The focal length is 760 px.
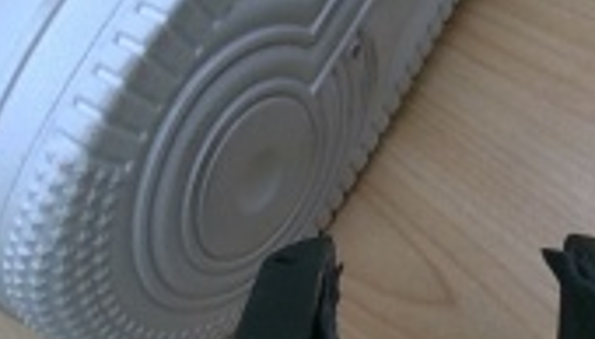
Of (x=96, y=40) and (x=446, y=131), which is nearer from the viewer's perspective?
(x=96, y=40)

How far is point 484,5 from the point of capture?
200 millimetres

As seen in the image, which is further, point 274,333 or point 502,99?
point 502,99

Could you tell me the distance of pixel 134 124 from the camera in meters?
0.113

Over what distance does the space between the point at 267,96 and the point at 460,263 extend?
0.209 feet

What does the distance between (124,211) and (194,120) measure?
1.7 cm

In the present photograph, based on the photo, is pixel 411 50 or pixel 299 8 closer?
pixel 299 8

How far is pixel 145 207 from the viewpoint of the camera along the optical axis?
121mm

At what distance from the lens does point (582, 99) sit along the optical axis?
0.591ft

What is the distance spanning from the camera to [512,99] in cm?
18.5

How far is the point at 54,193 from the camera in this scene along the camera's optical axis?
111 millimetres

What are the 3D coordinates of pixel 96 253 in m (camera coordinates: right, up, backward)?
(-0.030, -0.013, -0.119)

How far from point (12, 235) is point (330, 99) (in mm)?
64

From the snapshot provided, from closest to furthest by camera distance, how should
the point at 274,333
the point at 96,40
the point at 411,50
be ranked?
1. the point at 274,333
2. the point at 96,40
3. the point at 411,50

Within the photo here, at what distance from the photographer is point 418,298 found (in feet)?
0.549

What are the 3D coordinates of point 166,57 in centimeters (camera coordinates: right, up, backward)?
(-1.8, 1.6, -11.3)

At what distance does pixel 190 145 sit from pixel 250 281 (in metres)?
0.044

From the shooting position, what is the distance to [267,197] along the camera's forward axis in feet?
0.482

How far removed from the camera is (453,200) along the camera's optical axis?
0.176m

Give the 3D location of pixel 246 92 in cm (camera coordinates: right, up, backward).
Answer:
(-0.8, 1.2, -12.9)

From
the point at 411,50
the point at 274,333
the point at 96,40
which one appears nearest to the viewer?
the point at 274,333

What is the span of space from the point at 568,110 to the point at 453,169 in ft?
0.104

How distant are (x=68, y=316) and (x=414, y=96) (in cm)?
10.4
